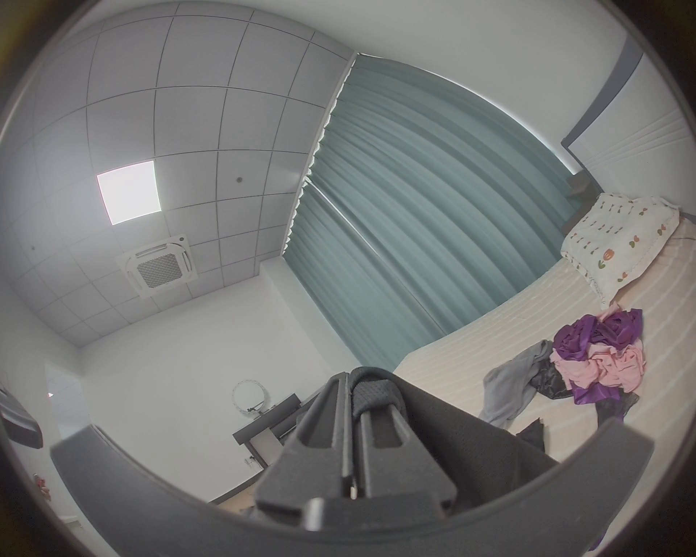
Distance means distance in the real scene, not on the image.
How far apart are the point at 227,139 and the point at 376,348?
9.874 ft

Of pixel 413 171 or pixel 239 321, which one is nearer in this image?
pixel 413 171

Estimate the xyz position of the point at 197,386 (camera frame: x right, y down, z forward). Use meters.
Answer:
(-2.159, 1.552, 2.018)

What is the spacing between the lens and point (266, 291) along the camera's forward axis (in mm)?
3304

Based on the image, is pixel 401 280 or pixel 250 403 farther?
pixel 250 403

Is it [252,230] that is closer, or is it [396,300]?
[396,300]

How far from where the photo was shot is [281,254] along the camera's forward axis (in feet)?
11.466

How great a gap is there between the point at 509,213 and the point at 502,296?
65.7 centimetres

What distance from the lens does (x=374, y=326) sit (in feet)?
7.866

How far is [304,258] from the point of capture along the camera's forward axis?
9.879ft

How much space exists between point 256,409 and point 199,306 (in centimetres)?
190.1

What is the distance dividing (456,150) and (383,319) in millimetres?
1904

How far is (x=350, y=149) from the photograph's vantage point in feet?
5.806

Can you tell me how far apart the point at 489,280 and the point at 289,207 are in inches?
106.35

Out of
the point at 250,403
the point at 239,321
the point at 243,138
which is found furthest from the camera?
the point at 239,321

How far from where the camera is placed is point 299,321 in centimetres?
294.5

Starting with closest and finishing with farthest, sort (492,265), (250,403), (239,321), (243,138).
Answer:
(492,265) → (243,138) → (250,403) → (239,321)

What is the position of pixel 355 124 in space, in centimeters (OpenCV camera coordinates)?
(8.2, -160.6, 161.0)

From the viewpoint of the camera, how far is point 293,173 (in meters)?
2.225

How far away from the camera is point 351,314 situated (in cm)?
265.1

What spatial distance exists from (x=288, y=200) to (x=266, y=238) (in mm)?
750

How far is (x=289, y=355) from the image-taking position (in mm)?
2827

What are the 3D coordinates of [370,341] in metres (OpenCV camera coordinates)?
(0.320, 0.877, 2.552)
